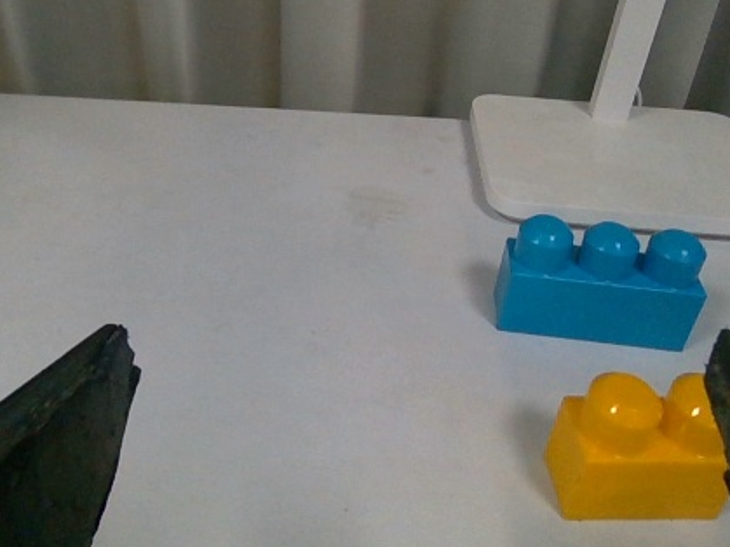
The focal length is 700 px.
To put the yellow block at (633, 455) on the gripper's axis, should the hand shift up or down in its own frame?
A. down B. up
A
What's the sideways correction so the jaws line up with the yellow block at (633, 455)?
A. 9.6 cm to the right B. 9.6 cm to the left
A
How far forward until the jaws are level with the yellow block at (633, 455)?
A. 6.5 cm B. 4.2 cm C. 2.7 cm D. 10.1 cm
D
